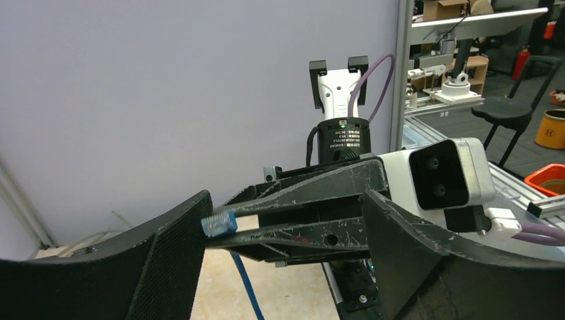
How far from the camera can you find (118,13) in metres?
0.595

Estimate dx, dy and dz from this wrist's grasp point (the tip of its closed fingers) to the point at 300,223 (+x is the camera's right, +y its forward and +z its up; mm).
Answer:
(8, 29, -20)

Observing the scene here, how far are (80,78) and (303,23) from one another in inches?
20.43

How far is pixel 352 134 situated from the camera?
0.945ft

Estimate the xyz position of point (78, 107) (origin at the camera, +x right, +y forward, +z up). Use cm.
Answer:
(-48.8, 66.4, 12.2)

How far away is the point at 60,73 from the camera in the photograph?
2.055 feet

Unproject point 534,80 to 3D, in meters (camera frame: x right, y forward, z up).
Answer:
(3.024, 3.473, 0.974)

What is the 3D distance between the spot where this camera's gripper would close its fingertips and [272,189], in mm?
58

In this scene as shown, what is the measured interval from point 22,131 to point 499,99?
2332 millimetres

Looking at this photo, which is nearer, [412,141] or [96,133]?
[96,133]

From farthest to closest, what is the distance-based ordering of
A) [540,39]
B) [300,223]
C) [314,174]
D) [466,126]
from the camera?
[540,39], [466,126], [314,174], [300,223]

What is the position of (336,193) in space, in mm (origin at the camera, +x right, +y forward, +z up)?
(31, 183, -21)

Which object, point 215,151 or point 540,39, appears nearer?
point 215,151

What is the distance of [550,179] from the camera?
1.472 metres

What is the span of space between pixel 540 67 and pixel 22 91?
4655 millimetres

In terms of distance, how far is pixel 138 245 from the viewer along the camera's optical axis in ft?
0.255

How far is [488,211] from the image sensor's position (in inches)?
7.19

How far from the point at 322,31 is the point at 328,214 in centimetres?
59.7

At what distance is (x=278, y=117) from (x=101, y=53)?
0.424 m

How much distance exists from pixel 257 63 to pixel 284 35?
90 millimetres

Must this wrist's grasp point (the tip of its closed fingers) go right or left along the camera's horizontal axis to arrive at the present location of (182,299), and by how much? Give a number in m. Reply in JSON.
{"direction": "left", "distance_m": 0.038}

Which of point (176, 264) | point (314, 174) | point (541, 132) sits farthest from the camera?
point (541, 132)

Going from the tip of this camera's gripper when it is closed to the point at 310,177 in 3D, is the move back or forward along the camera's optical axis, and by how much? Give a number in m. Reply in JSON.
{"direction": "forward", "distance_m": 0.056}

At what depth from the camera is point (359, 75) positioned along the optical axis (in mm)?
439

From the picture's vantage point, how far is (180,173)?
2.552 feet

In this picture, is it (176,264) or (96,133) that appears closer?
(176,264)

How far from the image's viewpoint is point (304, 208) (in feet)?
0.587
